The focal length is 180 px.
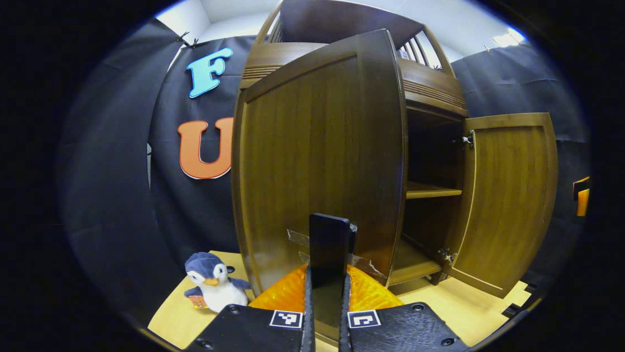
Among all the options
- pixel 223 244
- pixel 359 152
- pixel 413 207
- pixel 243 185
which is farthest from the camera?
pixel 223 244

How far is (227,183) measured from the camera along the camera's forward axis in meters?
0.68

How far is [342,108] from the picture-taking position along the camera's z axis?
152 mm

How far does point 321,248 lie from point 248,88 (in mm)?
298

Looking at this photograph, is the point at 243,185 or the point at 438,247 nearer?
the point at 243,185

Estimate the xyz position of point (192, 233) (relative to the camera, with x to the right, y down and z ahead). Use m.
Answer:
(-0.563, 0.287, 0.656)

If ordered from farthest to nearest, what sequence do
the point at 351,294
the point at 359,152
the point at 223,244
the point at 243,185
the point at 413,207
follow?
1. the point at 223,244
2. the point at 413,207
3. the point at 243,185
4. the point at 359,152
5. the point at 351,294

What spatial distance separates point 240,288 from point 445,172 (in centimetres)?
65.6

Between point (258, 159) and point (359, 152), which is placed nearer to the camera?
point (359, 152)

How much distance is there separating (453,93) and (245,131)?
1.616 ft

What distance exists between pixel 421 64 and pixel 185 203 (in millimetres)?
1000

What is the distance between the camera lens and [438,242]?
0.40 meters

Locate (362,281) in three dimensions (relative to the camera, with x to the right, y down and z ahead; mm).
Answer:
(31, 78, 95)

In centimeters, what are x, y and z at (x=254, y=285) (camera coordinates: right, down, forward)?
(-13.4, 26.7, 31.2)

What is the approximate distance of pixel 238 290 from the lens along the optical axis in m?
0.34

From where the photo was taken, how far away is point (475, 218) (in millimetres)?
277

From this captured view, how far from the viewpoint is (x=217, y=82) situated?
2.159 feet

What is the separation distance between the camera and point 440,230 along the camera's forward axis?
1.303ft

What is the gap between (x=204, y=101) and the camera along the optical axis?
0.65 metres

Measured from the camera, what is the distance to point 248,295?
384 mm

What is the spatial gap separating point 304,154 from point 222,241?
72.5 centimetres

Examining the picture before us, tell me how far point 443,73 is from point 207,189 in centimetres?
93.4

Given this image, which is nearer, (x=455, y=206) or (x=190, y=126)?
(x=455, y=206)
